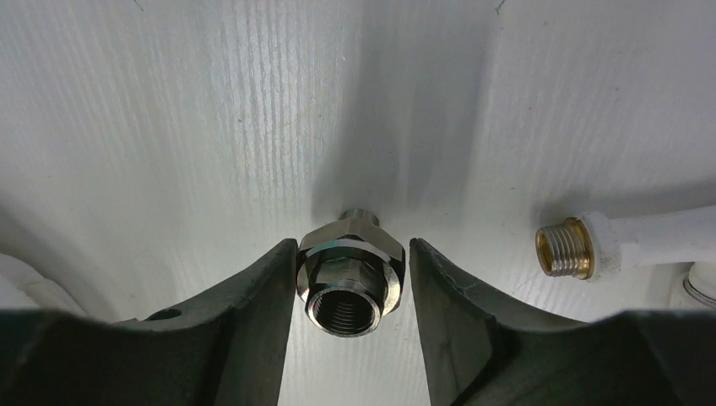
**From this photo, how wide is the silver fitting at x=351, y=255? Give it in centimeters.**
3.9 cm

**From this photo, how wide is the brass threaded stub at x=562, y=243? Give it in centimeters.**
2.1 cm

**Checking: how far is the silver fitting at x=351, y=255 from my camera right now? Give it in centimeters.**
12.4 cm

